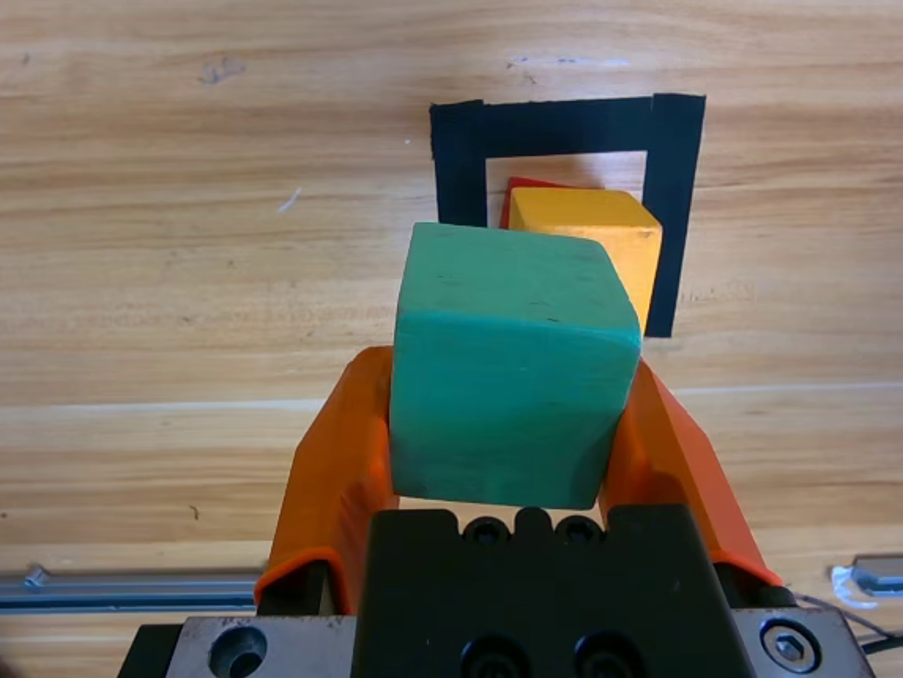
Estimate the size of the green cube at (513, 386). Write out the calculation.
Physical span ≈ 5.6 cm
Edge pixels: (504, 505), (527, 230)
Apparent span = √((527 - 504)² + (505 - 230)²) = 276 px
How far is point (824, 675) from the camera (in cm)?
6.9
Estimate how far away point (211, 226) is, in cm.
25.4
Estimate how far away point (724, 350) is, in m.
0.279
